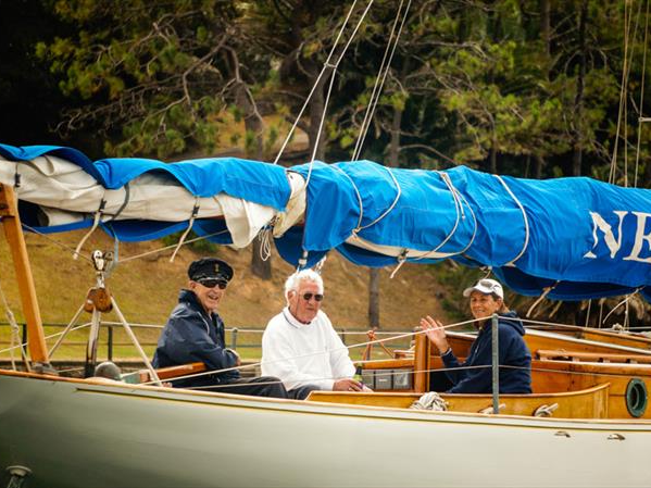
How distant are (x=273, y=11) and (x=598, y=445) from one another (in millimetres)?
41339

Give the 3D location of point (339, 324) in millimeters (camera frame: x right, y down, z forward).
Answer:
(375, 2135, 61999)

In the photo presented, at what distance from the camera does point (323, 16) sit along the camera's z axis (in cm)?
5678

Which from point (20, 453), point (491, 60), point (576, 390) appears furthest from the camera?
point (491, 60)

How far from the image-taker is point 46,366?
51.5 ft

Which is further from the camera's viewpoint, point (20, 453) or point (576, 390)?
point (576, 390)

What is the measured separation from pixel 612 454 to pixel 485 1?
44.0 m

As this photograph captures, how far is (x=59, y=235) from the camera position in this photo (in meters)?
59.1

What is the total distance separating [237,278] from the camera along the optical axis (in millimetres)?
62402

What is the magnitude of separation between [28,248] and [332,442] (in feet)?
142

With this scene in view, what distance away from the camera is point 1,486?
53.5 feet

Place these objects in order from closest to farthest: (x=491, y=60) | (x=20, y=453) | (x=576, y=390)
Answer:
1. (x=20, y=453)
2. (x=576, y=390)
3. (x=491, y=60)

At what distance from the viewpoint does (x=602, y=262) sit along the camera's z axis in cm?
2222

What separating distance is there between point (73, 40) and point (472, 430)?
4544 cm

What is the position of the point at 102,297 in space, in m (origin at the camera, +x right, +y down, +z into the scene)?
(-1.50, 0.36, 15.77)

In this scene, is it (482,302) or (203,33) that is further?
(203,33)

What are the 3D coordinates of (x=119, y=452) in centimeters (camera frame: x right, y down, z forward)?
(-139, 140, 1569)

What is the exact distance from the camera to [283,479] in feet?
52.8

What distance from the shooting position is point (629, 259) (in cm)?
2252

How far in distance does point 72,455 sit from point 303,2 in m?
42.7

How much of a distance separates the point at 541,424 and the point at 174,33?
127 ft

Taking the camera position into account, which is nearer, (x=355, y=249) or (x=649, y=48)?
(x=355, y=249)

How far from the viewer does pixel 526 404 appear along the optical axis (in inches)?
710
